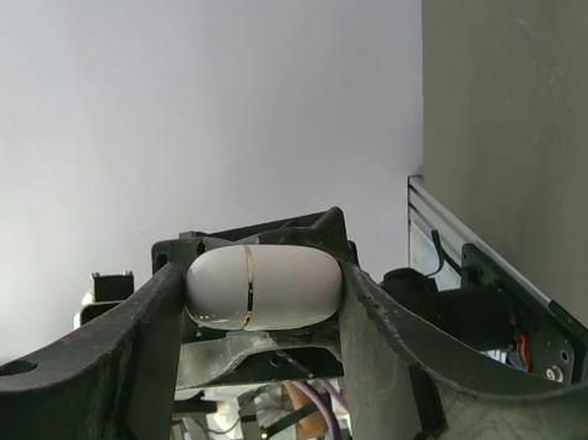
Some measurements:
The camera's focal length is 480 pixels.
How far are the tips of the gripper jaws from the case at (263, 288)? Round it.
2 cm
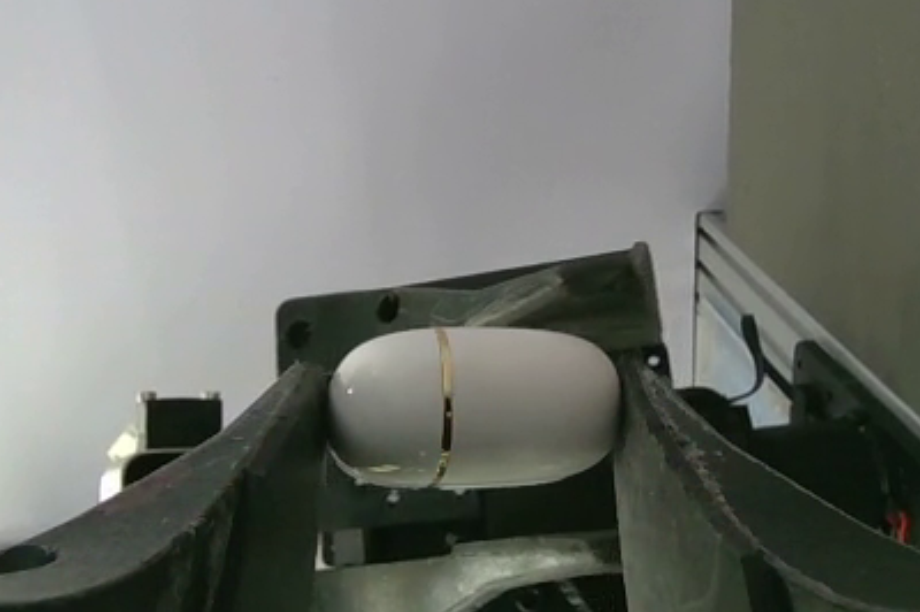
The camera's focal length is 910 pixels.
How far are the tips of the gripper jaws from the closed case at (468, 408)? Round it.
2 cm
